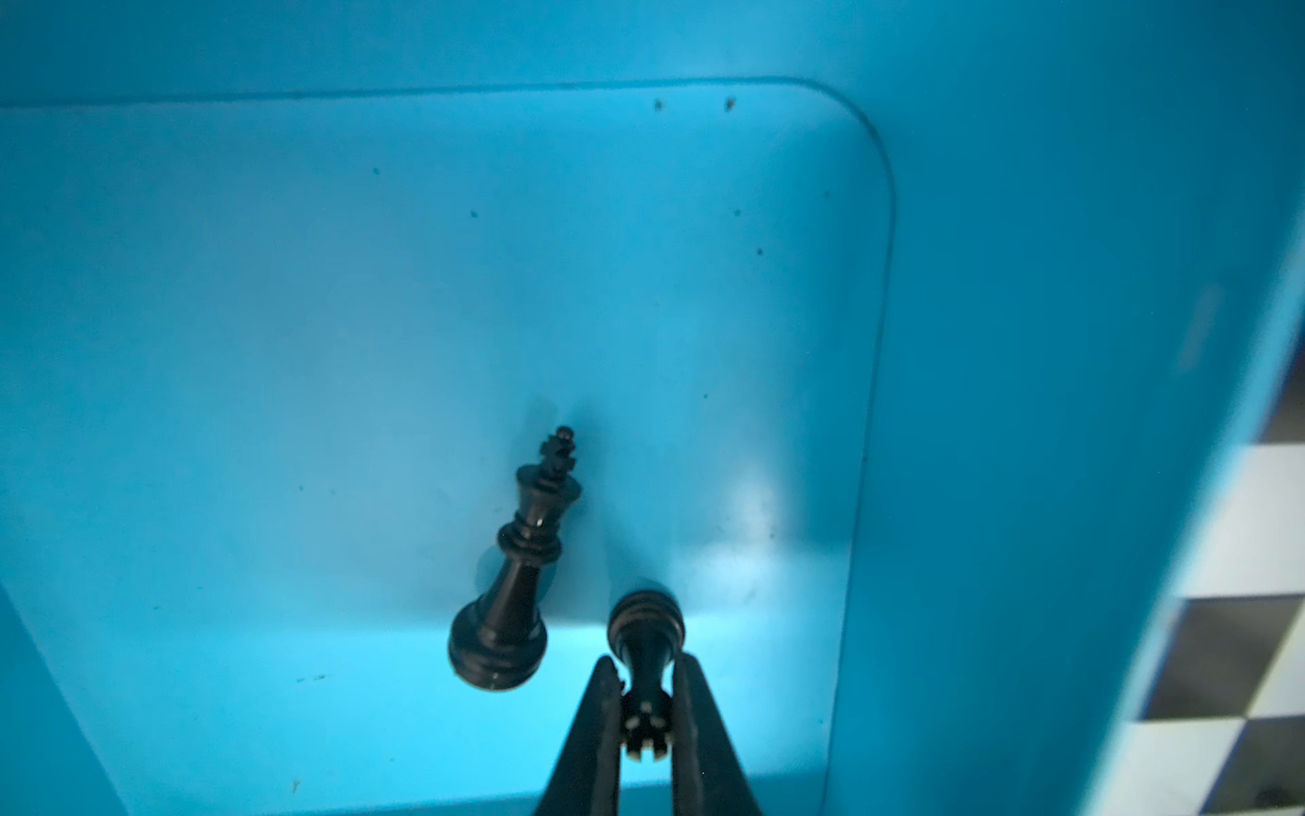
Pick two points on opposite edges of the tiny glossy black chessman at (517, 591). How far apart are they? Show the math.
Real size ≈ 4.5 cm
Edge pixels: (477, 687), (574, 459)
Apparent size = √((574 − 477)² + (687 − 459)²) = 248 px
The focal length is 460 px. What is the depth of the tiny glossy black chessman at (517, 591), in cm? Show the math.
Distance from the camera = focal length × real size ÷ apparent size = 460 × 4.5 ÷ 248 = 8.3 cm
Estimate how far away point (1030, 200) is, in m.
0.050
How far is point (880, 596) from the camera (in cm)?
9.1
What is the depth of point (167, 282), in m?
0.080
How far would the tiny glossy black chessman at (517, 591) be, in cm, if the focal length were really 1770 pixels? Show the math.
Distance from the camera = focal length × real size ÷ apparent size = 1770 × 4.5 ÷ 248 = 32.1 cm
